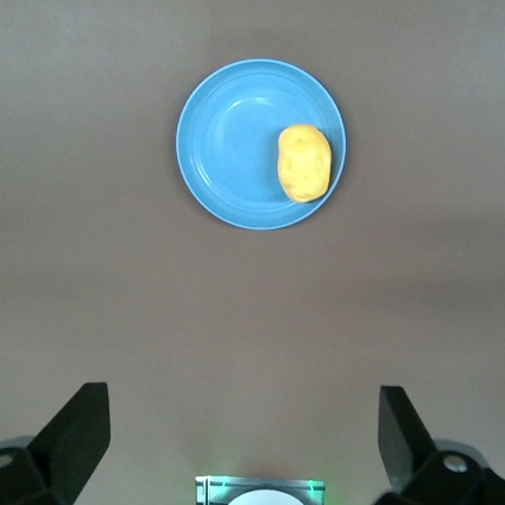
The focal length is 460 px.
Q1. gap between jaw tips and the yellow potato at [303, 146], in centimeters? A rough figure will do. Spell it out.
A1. Thirty-nine centimetres

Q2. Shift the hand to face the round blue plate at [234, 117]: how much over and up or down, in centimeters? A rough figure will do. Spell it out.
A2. Four centimetres left, fifteen centimetres up

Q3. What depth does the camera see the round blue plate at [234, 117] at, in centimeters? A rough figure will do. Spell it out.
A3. Fifty-six centimetres

